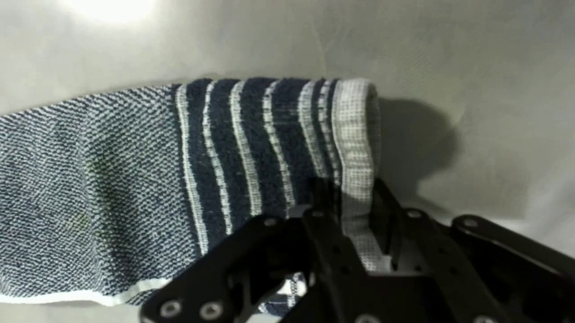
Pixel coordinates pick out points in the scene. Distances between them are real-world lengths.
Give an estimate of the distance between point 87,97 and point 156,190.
Approx. 7.6 centimetres.

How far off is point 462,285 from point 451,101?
Approx. 10.2 centimetres.

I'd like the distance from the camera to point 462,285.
Approx. 8.1 centimetres.

